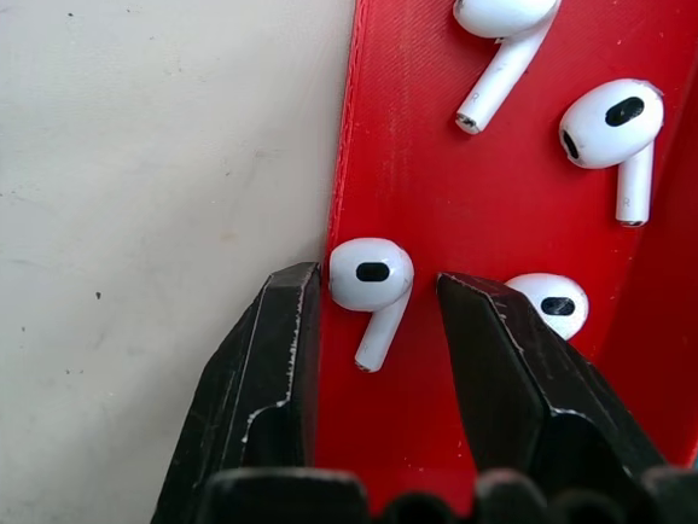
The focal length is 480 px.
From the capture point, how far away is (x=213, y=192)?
0.329 feet

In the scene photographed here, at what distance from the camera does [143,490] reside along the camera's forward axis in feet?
0.392

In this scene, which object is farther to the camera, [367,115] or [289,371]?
[367,115]

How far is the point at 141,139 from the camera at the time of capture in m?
0.096

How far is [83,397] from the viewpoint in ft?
0.367

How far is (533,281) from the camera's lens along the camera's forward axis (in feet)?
0.333

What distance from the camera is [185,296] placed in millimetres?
106

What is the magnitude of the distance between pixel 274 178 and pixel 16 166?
2.07 inches

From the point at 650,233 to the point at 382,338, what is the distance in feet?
0.206

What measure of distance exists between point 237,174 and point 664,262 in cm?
9.1

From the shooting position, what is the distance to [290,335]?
0.069m

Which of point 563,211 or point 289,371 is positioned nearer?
point 289,371

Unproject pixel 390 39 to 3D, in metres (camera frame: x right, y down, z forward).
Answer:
(0.008, -0.043, 0.090)

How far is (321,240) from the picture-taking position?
10.5cm

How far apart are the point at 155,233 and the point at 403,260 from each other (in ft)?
0.174

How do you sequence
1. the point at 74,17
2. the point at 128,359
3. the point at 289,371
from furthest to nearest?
the point at 128,359, the point at 74,17, the point at 289,371

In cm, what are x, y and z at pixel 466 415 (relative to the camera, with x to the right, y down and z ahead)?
(2.1, 2.8, 8.6)

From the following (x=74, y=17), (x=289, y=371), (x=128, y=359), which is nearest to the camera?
(x=289, y=371)

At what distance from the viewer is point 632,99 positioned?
0.087 m

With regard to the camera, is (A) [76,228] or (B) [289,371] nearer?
(B) [289,371]

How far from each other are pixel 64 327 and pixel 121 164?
40 millimetres

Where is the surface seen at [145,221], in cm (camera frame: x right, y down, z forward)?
(-4.3, -0.9, 10.1)
